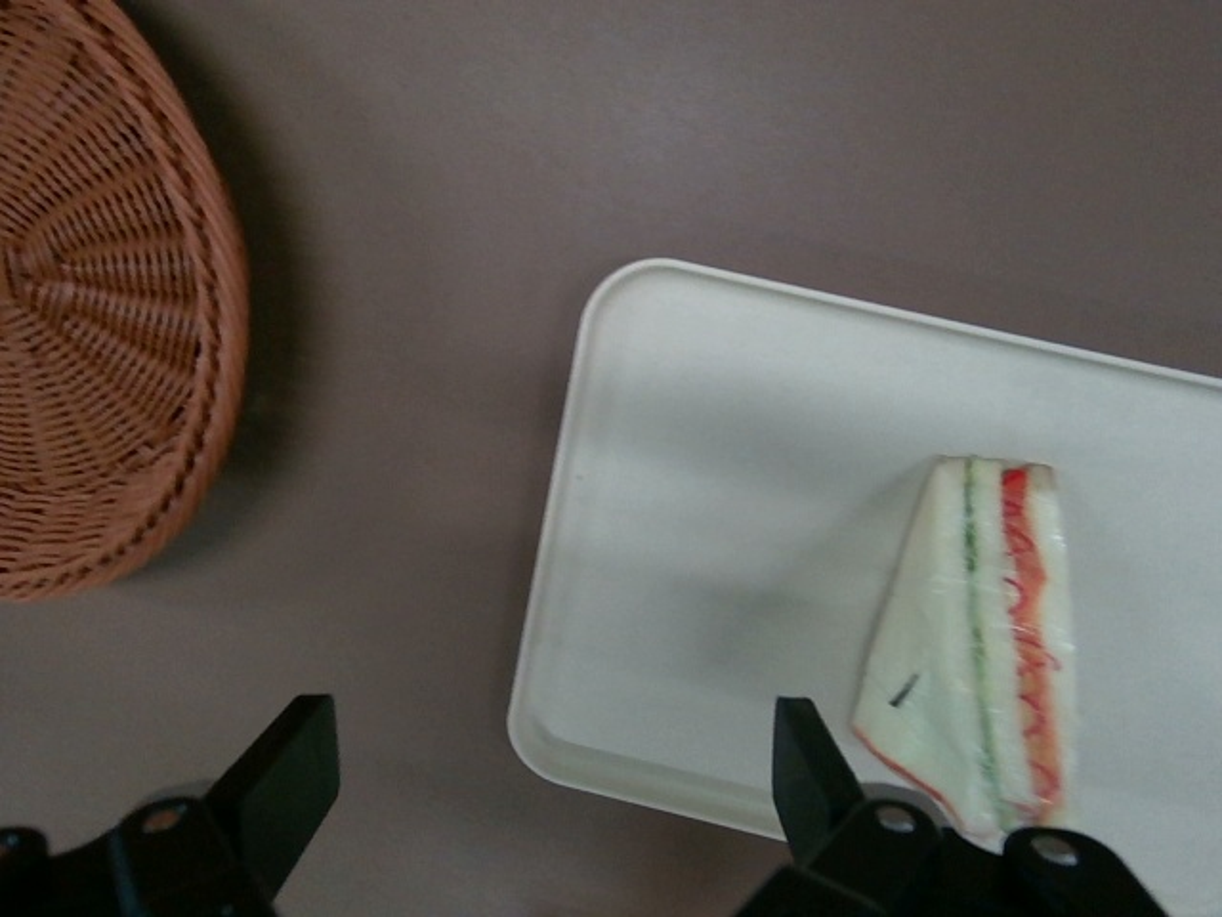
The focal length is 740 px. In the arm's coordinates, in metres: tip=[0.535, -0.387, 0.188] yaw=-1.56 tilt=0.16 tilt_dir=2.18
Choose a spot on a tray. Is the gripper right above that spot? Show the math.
Tray: pixel (757, 425)
Spot straight below the gripper: (639, 480)
Error right in the image ≈ 0.053 m
Error up in the image ≈ 0.026 m
Image right, in the arm's axes = (cos(yaw), sin(yaw)) = (cos(-1.56), sin(-1.56)) = (0.011, -1.000)
Image up, in the arm's axes = (-sin(yaw), cos(yaw)) = (1.000, 0.011)
Move = error right × image right + error up × image up = 0.053 × (0.011, -1.000) + 0.026 × (1.000, 0.011) = (0.027, -0.053) m
New position = tip + move = (0.535, -0.387) + (0.027, -0.053) = (0.562, -0.440) m
Length of the move = √(0.027² + (-0.053)²) = 0.059 m
Lined up (within 0.02 m)? 0.059 ≥ 0.02, so no
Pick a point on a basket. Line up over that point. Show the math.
Basket: pixel (121, 243)
Spot straight below the gripper: (639, 480)
Error right in the image ≈ -0.229 m
Error up in the image ≈ 0.107 m
Image right, in the arm's axes = (cos(yaw), sin(yaw)) = (cos(-1.56), sin(-1.56)) = (0.011, -1.000)
Image up, in the arm's axes = (-sin(yaw), cos(yaw)) = (1.000, 0.011)
Move = error right × image right + error up × image up = -0.229 × (0.011, -1.000) + 0.107 × (1.000, 0.011) = (0.104, 0.230) m
New position = tip + move = (0.535, -0.387) + (0.104, 0.230) = (0.639, -0.157) m
Length of the move = √(0.104² + 0.230²) = 0.252 m
Already lined up (within 0.02 m)? 0.252 ≥ 0.02, so no
